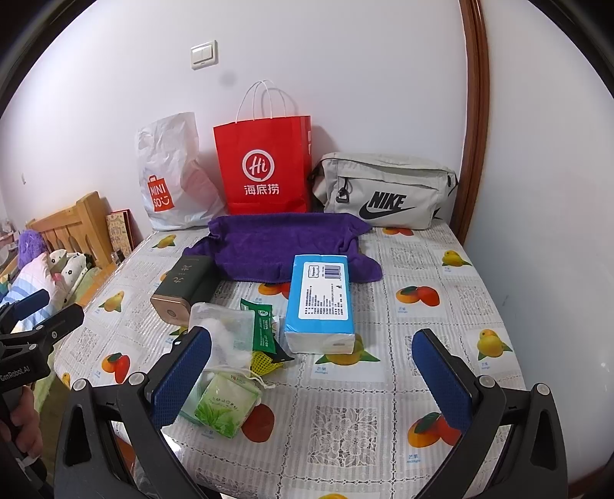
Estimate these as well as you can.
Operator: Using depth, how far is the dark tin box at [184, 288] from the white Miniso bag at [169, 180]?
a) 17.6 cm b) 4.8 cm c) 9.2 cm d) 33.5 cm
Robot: d)
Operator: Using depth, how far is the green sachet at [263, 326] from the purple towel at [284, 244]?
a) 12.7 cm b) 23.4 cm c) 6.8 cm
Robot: b)
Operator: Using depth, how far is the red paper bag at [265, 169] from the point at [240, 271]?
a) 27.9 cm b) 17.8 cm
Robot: a)
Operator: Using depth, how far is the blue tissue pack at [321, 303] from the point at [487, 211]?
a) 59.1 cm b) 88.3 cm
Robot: a)
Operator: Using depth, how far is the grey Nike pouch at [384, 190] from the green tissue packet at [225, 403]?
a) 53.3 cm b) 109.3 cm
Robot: a)
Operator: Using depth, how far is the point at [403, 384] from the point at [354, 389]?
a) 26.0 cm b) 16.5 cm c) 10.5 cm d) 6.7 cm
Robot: d)
